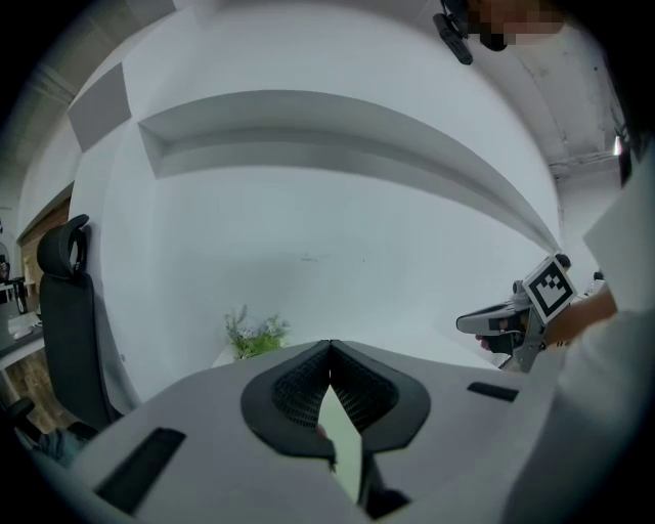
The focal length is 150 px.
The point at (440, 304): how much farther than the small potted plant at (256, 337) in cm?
Relative to the small potted plant at (256, 337), the point at (440, 304) is further back by 20.2 cm.
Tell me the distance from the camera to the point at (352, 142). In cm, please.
The point at (352, 142) lies at roughly 44.7 cm from the camera.
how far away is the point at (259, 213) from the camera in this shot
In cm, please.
From the viewpoint of this photo, the point at (259, 213) is 42.1 cm away.
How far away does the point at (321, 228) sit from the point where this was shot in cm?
The camera's distance to the point at (321, 228) comes out to 45.6 cm.
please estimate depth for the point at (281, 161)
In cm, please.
From where the picture was taken, the point at (281, 161) is about 41.8 cm away.
